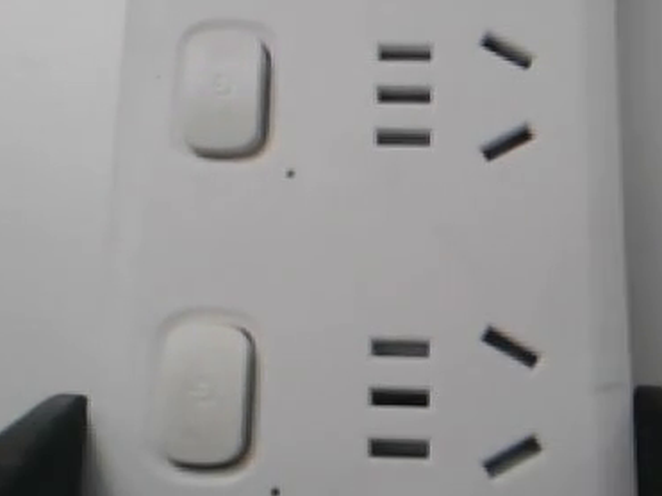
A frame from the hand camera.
Q1. How far back from the lens is the spot at pixel (281, 388)? (Unit: mm) Leave out the unit.
A1. 100

Q2. How far do you reckon the spot at pixel (413, 318) is from the spot at pixel (213, 63)? (Unit: mm) Leave out the unit.
A2. 40

Q3. the spot at pixel (213, 63) vs the spot at pixel (643, 318), which is further away
A3. spot at pixel (643, 318)

Q4. How far does the camera sit from the spot at pixel (236, 29)? (Unit: mm) Leave out the unit.
A4. 111

Q5. Say whether the spot at pixel (141, 372) is located less than 200 mm from the camera that shot this.
A5. Yes.

Q6. What's the depth of the spot at pixel (413, 318) in this frame? (Unit: mm) Leave out the unit.
A6. 101

